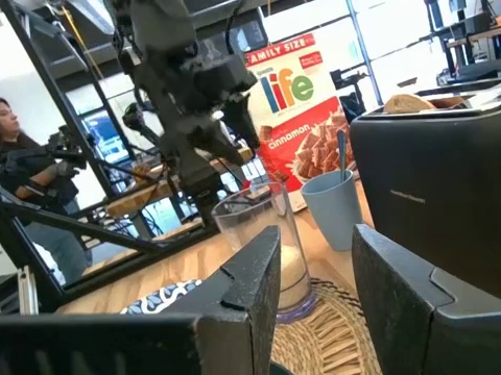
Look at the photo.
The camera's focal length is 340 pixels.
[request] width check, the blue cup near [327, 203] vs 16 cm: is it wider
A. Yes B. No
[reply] B.
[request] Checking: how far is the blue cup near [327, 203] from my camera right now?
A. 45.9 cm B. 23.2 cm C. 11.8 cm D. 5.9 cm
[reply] A.
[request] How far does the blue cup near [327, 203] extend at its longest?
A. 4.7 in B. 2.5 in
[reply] A.
